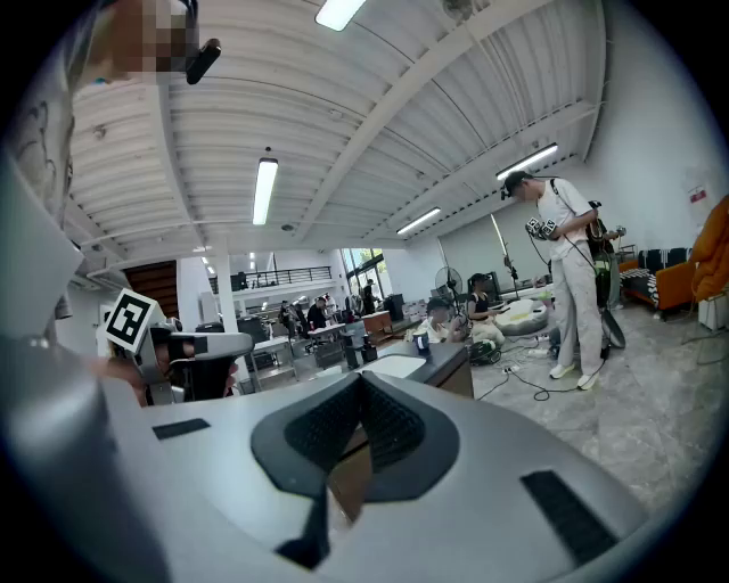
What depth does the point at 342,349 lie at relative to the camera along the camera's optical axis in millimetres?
3674

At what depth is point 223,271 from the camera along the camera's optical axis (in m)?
2.61

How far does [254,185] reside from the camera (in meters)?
1.84

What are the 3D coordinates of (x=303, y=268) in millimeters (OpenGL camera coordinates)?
(-1753, 583, -4615)

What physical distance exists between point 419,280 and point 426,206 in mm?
2267

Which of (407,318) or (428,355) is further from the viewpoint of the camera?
(407,318)

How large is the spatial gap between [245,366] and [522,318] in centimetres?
483.6

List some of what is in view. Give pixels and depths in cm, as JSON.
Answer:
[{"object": "cup", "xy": [423, 342], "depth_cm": 82.6}]

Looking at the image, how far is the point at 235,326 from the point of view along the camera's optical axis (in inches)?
101.05

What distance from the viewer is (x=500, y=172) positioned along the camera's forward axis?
2050mm

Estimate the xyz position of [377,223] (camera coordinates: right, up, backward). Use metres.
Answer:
(0.278, 1.628, -4.120)

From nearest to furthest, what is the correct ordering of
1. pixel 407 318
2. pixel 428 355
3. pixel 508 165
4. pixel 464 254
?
pixel 428 355 < pixel 508 165 < pixel 464 254 < pixel 407 318

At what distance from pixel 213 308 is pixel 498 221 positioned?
7.45m

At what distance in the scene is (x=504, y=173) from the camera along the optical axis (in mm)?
2013

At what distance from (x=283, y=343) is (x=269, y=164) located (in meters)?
2.68

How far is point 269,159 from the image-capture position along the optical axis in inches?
51.44

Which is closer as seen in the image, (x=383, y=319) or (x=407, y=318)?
(x=383, y=319)

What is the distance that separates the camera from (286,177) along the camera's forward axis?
1918mm
